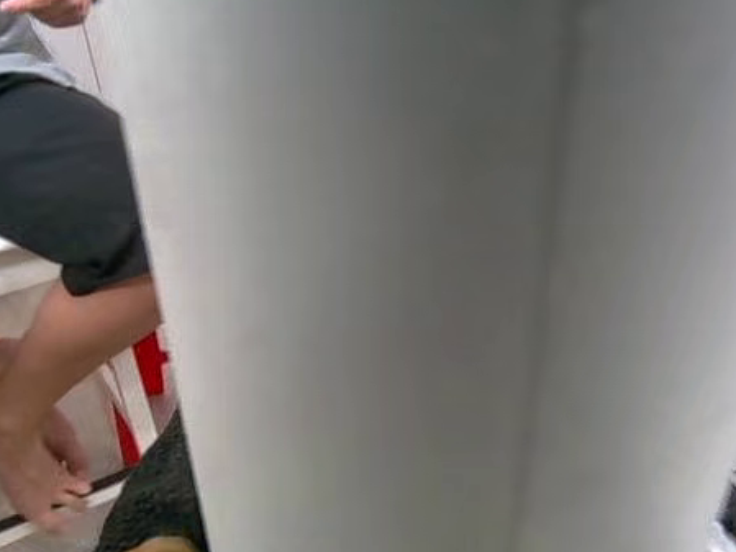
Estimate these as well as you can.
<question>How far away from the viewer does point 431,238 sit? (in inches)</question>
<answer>2.0 in</answer>
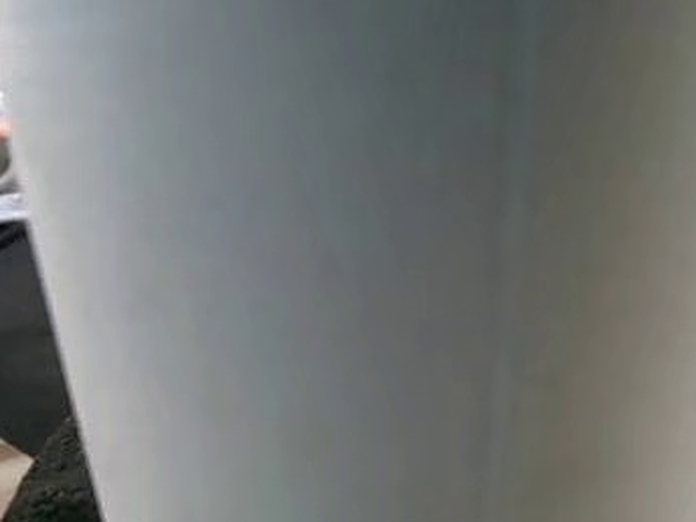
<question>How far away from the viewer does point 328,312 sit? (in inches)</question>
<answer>2.1 in</answer>
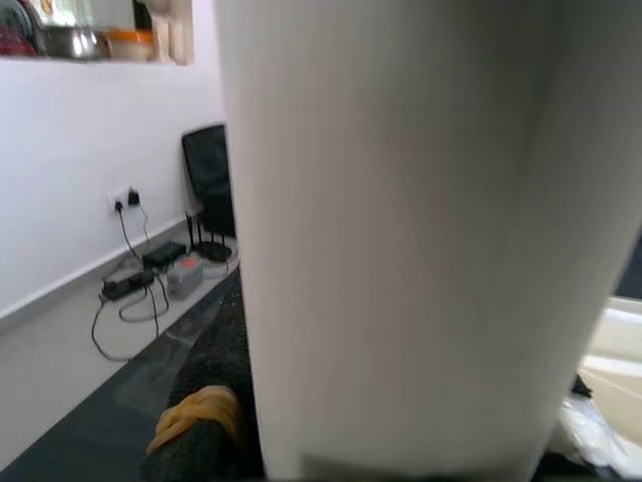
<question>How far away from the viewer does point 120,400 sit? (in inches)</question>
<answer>11.2 in</answer>
